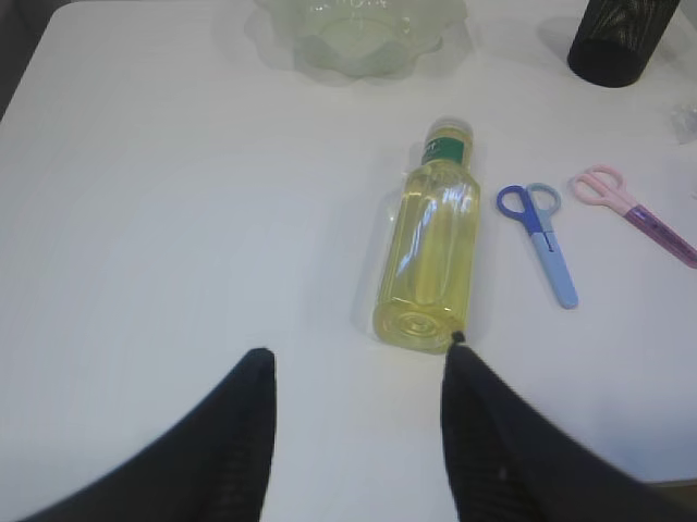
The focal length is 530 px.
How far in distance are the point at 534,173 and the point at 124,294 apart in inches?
14.32

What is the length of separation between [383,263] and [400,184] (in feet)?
0.29

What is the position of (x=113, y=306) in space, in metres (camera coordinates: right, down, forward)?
(-0.174, 0.047, 0.398)

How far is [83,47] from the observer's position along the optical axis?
23.42 inches

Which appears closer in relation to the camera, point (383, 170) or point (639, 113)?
point (383, 170)

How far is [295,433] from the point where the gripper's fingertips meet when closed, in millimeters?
245

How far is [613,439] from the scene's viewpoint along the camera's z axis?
0.35 m

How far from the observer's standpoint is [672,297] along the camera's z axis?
1.356ft

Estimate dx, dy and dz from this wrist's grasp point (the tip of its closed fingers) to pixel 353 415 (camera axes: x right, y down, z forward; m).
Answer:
(0.000, 0.079, 0.233)

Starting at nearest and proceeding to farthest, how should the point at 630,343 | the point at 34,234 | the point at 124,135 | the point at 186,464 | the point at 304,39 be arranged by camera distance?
the point at 186,464, the point at 630,343, the point at 34,234, the point at 124,135, the point at 304,39

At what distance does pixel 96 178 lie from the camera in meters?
0.47

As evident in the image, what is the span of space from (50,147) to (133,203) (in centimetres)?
11.3

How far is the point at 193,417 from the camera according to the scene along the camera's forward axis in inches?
3.43

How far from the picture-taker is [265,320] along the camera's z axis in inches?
15.49

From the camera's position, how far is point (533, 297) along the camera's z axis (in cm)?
41.1

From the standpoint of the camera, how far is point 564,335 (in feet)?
1.28

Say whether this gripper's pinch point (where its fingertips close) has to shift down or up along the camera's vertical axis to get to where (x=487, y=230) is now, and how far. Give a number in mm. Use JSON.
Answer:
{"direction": "up", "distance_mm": 46}

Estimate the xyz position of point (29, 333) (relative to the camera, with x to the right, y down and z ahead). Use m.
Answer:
(-0.226, 0.064, 0.383)

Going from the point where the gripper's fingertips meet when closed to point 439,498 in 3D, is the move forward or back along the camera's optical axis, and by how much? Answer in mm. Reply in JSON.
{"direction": "forward", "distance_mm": 204}

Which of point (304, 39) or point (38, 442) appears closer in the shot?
point (38, 442)

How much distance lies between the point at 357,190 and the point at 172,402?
0.752 ft

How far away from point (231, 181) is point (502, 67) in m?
0.33

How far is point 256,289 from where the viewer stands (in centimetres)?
40.9

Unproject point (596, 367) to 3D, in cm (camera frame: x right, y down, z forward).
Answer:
(17.3, 8.7, 37.8)

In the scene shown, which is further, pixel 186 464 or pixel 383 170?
pixel 383 170

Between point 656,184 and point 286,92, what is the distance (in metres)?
0.36

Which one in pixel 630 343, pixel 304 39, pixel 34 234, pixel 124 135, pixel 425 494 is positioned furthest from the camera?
pixel 304 39
